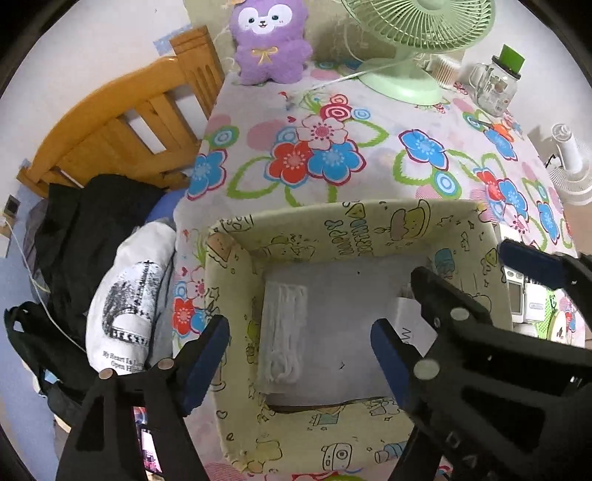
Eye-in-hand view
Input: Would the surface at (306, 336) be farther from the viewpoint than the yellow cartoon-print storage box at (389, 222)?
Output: yes
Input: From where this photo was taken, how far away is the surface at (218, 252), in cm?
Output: approx. 13.1 cm
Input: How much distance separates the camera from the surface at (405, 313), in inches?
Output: approx. 6.5 in
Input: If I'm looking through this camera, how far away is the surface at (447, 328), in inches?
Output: approx. 2.5 in
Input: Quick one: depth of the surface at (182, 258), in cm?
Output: approx. 23.7 cm
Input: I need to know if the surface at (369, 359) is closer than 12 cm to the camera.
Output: no
